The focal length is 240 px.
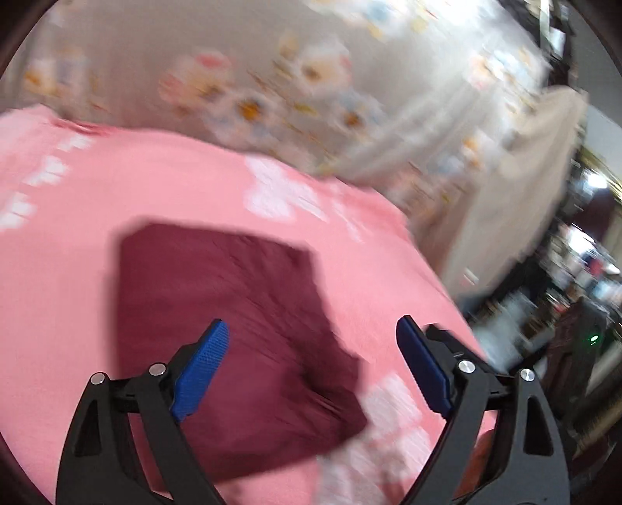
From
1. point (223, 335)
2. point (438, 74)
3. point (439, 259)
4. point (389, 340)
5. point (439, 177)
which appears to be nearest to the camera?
point (223, 335)

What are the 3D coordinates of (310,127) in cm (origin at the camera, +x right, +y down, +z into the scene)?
(-0.1, -37.2, 64.6)

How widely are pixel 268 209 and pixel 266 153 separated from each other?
0.27m

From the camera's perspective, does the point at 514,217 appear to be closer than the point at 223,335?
No

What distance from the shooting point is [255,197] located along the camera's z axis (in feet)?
1.79

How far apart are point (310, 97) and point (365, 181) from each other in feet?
1.21

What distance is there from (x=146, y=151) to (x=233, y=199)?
0.861ft

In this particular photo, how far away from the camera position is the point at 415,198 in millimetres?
866

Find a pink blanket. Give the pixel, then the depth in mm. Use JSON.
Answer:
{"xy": [116, 186], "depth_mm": 348}

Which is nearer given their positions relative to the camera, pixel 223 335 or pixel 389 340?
pixel 223 335

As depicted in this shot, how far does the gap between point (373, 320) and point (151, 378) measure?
16.56 inches

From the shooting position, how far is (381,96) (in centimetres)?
58.6

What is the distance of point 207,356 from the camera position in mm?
94

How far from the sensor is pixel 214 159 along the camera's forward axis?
0.56 meters

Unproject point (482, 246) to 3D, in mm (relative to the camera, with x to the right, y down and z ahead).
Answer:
(783, -27, 888)

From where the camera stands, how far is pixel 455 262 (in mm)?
930

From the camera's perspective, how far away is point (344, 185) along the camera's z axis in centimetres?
80.1

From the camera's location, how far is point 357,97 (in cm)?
58.3
